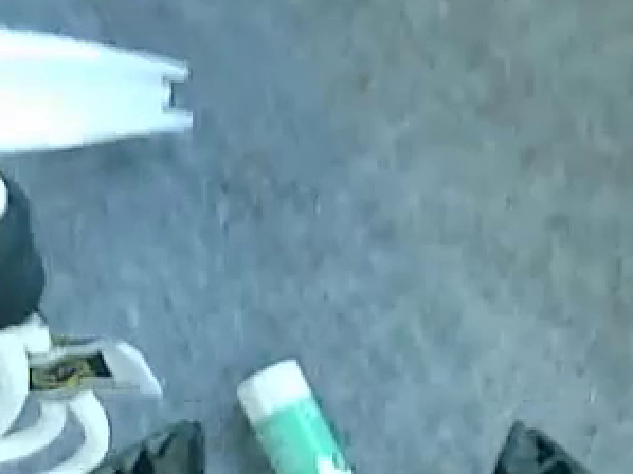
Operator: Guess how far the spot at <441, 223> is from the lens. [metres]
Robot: 0.31 metres
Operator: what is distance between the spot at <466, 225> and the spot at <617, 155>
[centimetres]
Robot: 6 centimetres
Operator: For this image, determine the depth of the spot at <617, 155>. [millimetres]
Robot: 334 millimetres
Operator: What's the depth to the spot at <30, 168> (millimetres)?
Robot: 300 millimetres
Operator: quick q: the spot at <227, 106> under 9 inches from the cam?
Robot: no
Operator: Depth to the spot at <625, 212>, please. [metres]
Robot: 0.33 metres
